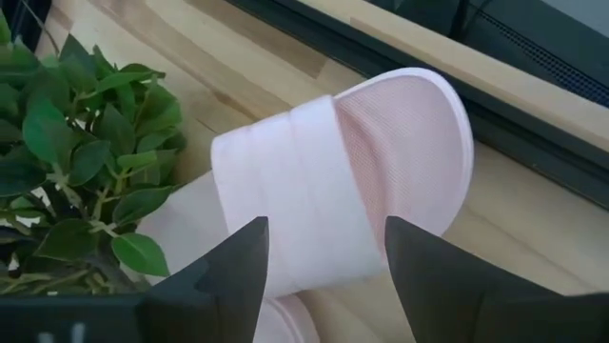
[request] what correction lines the end effector up with the pink slide seen at <358, 158>? horizontal and vertical
[reply] right 1.7 centimeters; up 0.9 centimeters
[request] side-to-side offset of the green plant from fingertips
[reply] left 12.3 centimeters
[request] How far back from the lens is the pink slide seen at <358, 158>?
[reply] 15.2 centimeters
[request] Tell me how much farther the gripper must advance to line up with the green plant.
[reply] 9.3 centimeters
